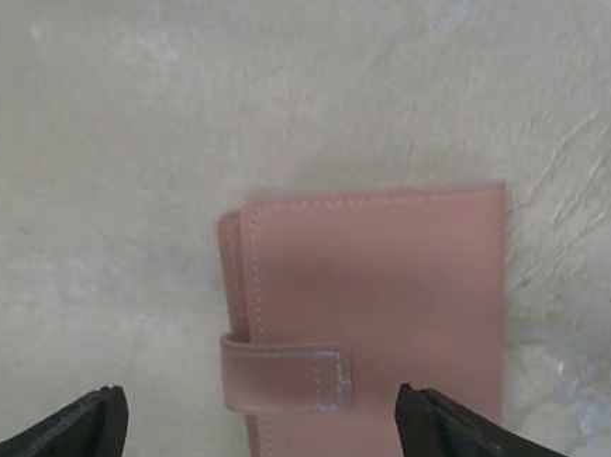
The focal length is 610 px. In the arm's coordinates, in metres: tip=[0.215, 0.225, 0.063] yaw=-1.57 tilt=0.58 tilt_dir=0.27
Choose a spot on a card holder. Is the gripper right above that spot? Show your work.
Card holder: pixel (362, 272)
Where the gripper would land: (288, 329)
Offset right in the image ≈ 0.022 m
Offset up in the image ≈ 0.018 m
Image right, in the arm's axes = (cos(yaw), sin(yaw)) = (cos(-1.57), sin(-1.57)) = (0.001, -1.000)
Image up, in the arm's axes = (-sin(yaw), cos(yaw)) = (1.000, 0.001)
Move = offset right × image right + offset up × image up = 0.022 × (0.001, -1.000) + 0.018 × (1.000, 0.001) = (0.018, -0.022) m
Target = tip + move = (0.215, 0.225) + (0.018, -0.022) = (0.233, 0.203) m
Distance to move = √(0.018² + (-0.022)²) = 0.028 m
Lined up (within 0.02 m)? 0.028 ≥ 0.02, so no
